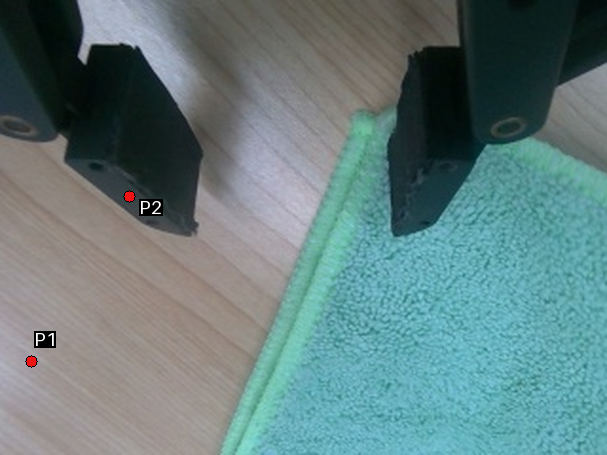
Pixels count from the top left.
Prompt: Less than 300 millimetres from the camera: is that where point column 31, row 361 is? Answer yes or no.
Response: yes

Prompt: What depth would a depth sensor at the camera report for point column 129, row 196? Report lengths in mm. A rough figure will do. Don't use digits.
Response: seventy-seven millimetres

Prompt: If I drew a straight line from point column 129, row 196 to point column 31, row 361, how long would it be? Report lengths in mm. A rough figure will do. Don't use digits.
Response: one hundred three millimetres

